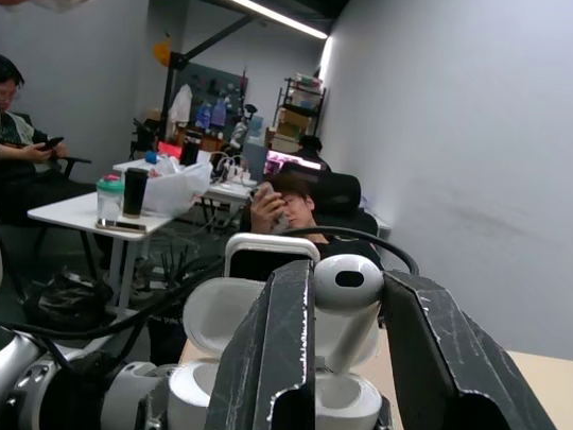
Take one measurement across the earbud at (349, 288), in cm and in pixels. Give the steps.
Actual span ≈ 1.5 cm
Edges: (349, 254), (349, 314)
Apparent span = 314 - 254 = 60 px
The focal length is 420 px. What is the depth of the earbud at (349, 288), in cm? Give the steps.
Distance from the camera = focal length * actual span / apparent span = 420 * 1.5 / 60 = 10.5 cm
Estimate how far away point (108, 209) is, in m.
1.355
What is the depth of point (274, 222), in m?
1.089
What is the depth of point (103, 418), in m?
0.256
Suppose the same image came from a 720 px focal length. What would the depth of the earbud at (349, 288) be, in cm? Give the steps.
Distance from the camera = focal length * actual span / apparent span = 720 * 1.5 / 60 = 18.0 cm
